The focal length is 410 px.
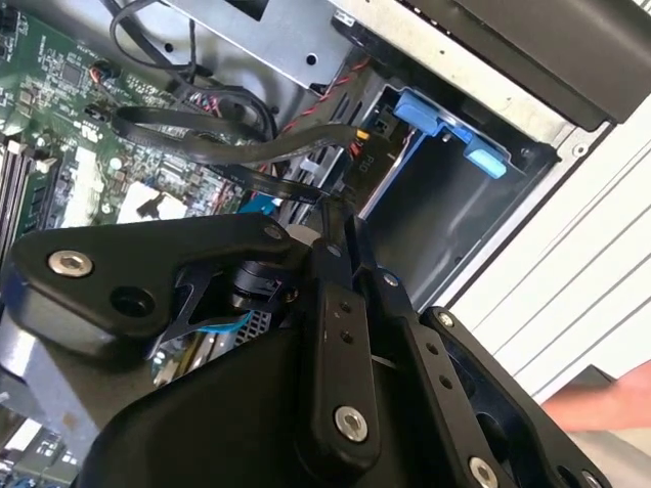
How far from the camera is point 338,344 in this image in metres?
0.082

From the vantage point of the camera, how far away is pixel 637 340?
40.5 centimetres

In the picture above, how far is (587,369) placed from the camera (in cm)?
56.0

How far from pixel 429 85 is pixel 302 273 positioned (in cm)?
8.7

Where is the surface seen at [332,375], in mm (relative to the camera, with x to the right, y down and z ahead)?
(1, 24, 73)

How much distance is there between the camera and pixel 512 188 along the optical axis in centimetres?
16.6

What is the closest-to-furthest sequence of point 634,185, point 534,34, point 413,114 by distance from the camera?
point 534,34
point 413,114
point 634,185

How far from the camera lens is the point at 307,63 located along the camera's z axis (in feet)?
0.642

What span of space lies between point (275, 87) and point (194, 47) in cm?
5.8

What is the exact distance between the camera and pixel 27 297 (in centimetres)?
6.4

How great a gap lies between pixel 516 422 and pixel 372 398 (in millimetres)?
41

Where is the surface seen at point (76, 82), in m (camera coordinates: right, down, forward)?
(-0.174, -0.113, 0.278)

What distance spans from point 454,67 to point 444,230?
0.093m

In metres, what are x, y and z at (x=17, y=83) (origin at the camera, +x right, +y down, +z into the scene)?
(-0.216, -0.113, 0.279)

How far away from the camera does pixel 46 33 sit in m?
0.265

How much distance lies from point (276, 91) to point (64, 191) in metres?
0.186

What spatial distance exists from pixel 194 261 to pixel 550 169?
5.12 inches

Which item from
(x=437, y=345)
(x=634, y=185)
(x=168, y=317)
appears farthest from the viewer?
(x=634, y=185)

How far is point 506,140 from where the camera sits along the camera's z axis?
0.155 m

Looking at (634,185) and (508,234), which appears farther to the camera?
(634,185)

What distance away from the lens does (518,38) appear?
12.5 cm

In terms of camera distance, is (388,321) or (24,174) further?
(24,174)

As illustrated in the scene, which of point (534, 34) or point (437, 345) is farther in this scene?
point (534, 34)
